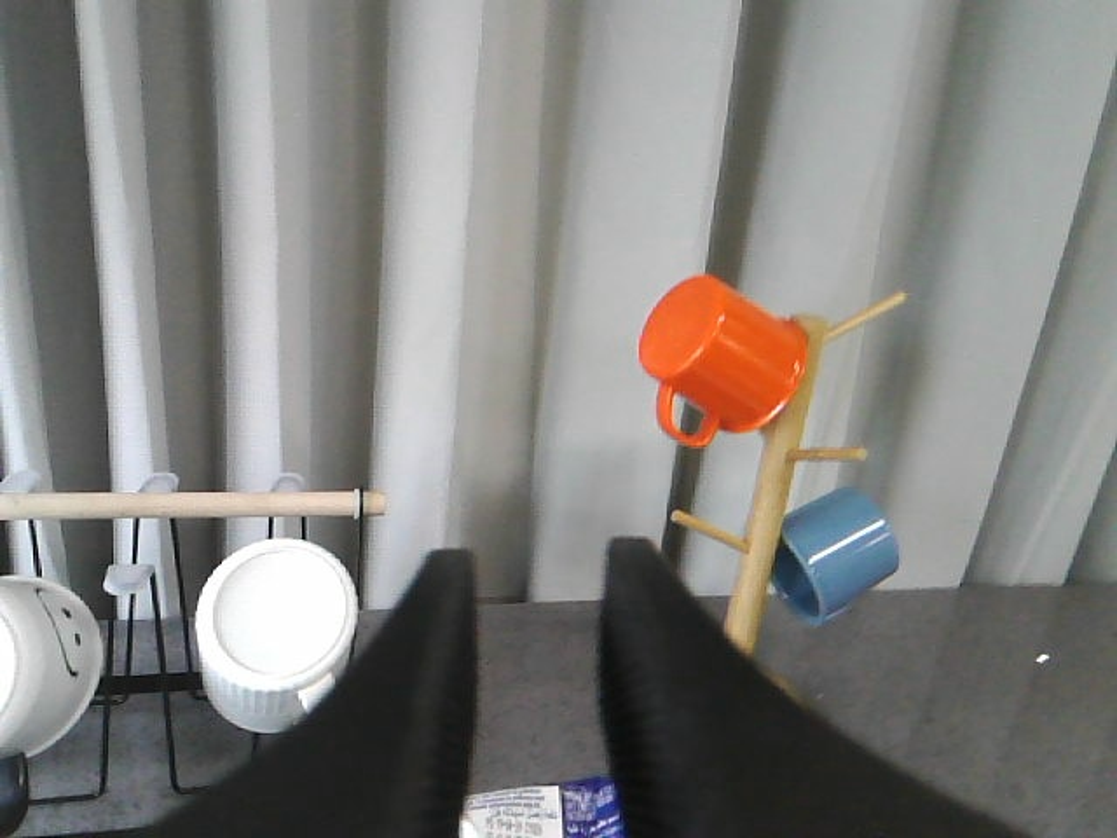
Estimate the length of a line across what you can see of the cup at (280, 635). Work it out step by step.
Actual size ≈ 7.0 cm
Opposite edges: (198, 635), (353, 635)
Apparent size = 353 - 198 = 155 px
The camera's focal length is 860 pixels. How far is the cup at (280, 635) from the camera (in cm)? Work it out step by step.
Depth = focal length * actual size / apparent size = 860 * 7.0 / 155 = 38.8 cm
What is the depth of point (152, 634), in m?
0.60
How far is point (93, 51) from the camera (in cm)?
49.5
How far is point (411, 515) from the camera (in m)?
0.61
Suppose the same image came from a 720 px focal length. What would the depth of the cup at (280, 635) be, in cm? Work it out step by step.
Depth = focal length * actual size / apparent size = 720 * 7.0 / 155 = 32.5 cm
